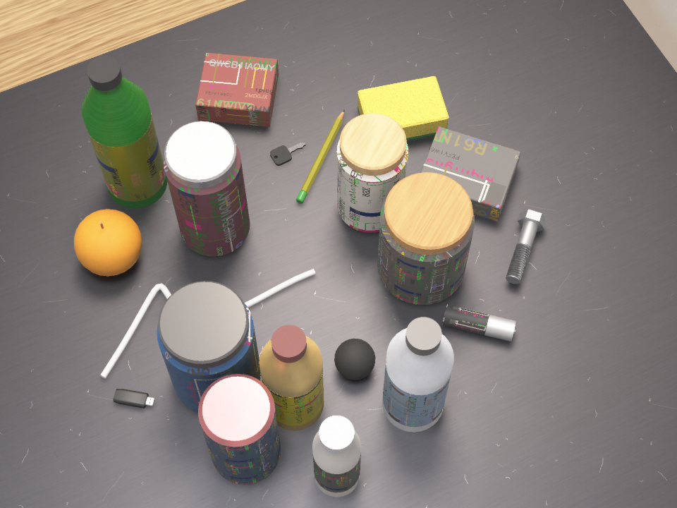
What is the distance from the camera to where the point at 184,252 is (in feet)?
4.008

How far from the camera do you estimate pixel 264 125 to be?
50.78 inches

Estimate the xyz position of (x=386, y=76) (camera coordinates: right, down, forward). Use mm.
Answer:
(53, -198, 1321)

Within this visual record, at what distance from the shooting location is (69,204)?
4.093 feet

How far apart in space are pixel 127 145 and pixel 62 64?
126.7 centimetres

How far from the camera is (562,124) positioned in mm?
1292

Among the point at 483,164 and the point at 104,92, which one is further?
the point at 483,164

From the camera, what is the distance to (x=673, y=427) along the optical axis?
1.136 meters

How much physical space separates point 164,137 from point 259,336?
25.8cm

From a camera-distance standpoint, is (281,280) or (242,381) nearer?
(242,381)

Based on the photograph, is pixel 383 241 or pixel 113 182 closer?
pixel 383 241

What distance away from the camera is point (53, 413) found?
1.143m

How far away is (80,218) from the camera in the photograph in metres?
1.240

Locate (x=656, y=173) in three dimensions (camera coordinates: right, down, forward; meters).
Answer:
(0.339, -0.085, 1.264)

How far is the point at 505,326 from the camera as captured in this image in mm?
1161

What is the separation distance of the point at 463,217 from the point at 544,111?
259 millimetres

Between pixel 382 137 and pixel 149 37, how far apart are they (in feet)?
1.182
